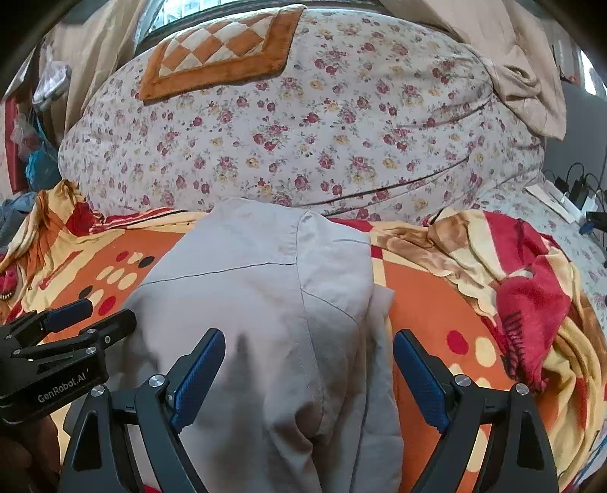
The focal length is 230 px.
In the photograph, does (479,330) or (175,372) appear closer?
(175,372)

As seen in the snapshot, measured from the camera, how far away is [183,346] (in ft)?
0.421

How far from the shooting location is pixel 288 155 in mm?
404

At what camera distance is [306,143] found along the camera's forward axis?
40.4cm

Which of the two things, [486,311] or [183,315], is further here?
[486,311]

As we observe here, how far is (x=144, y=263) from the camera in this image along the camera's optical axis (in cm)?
30.6

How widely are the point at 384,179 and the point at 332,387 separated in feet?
1.272

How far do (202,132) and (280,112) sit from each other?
17.4 centimetres

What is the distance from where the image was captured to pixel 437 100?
353mm

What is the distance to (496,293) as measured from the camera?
0.760 ft

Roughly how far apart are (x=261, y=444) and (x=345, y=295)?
10.7 centimetres

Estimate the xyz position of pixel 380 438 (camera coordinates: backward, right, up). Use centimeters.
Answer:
(-10.9, 4.5, -10.3)

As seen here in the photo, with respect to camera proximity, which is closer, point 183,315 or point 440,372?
point 440,372

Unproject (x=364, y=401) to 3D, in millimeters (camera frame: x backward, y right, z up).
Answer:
(-127, 37, -84)

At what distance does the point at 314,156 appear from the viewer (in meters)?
0.401

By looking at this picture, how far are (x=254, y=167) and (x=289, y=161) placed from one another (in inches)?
2.66

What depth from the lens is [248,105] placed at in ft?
1.304
